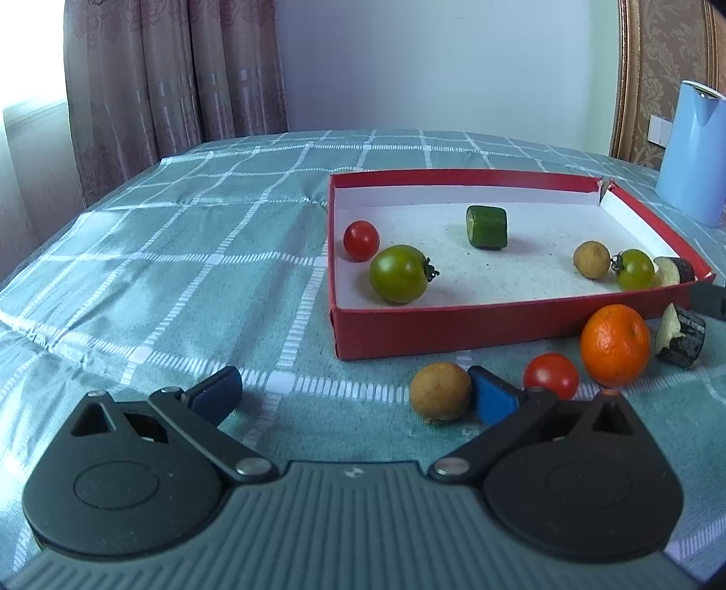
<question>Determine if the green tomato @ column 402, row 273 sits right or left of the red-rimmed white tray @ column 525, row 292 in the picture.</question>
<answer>left</answer>
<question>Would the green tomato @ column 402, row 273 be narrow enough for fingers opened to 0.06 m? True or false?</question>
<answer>true</answer>
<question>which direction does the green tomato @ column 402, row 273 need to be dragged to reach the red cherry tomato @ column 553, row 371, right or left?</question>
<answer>right</answer>
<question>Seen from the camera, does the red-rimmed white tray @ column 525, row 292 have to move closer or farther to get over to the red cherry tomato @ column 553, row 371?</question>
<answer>closer</answer>
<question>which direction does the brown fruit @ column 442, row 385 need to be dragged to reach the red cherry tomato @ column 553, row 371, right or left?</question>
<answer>right</answer>
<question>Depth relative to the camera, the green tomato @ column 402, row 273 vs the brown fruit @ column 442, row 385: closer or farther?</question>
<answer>farther</answer>
